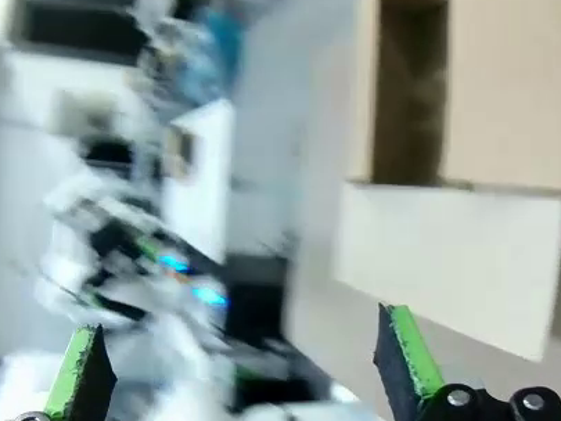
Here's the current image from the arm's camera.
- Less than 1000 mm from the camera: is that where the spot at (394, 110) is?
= Yes.
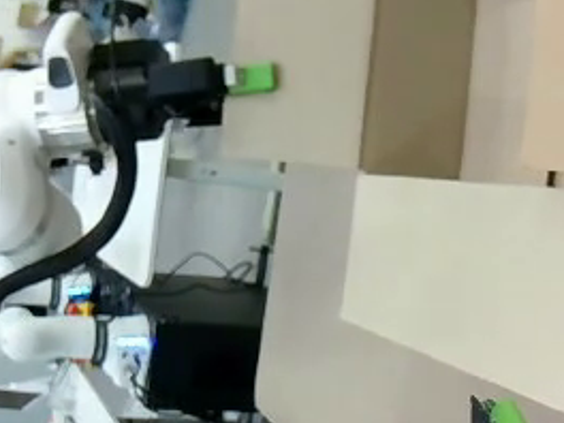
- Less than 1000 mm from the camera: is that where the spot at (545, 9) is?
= Yes.
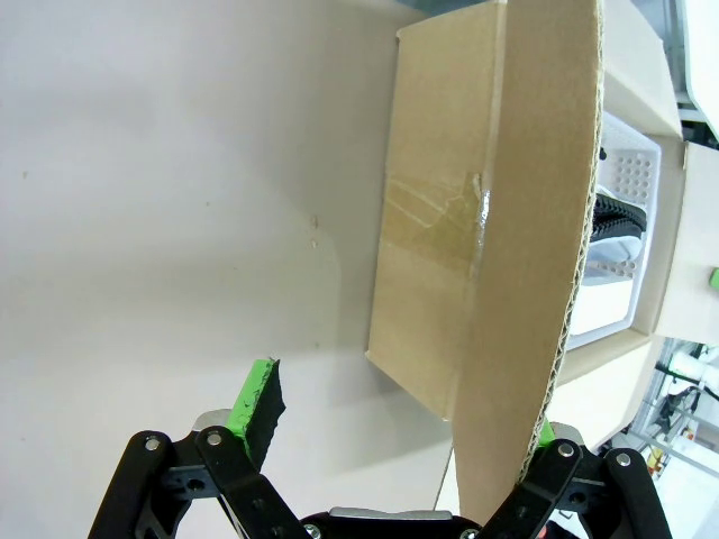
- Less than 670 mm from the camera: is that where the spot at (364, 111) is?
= Yes.
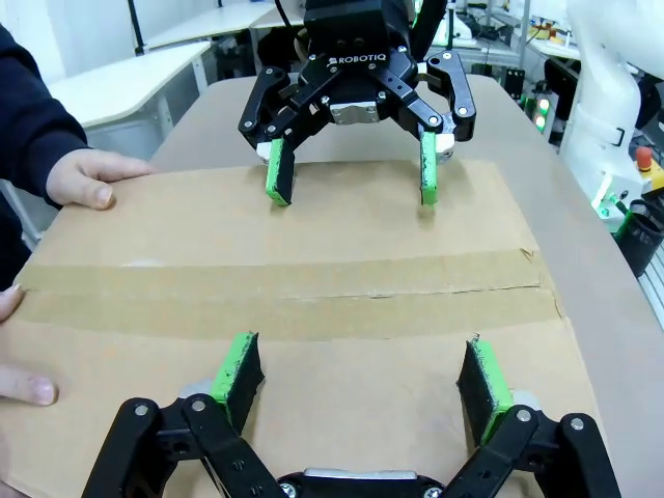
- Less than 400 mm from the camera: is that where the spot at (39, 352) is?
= Yes.
